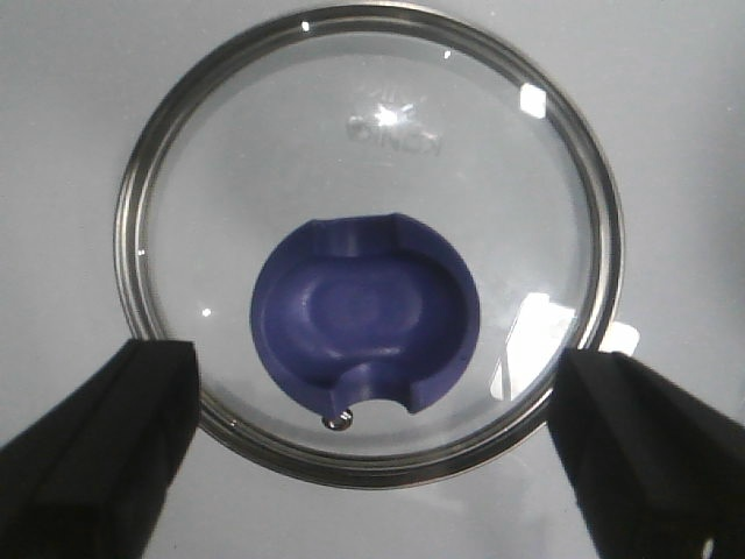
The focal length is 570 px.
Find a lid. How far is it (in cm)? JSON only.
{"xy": [338, 117], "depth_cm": 19.7}
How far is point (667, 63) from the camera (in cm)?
19.2
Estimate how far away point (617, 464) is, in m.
0.079
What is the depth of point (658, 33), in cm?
19.0
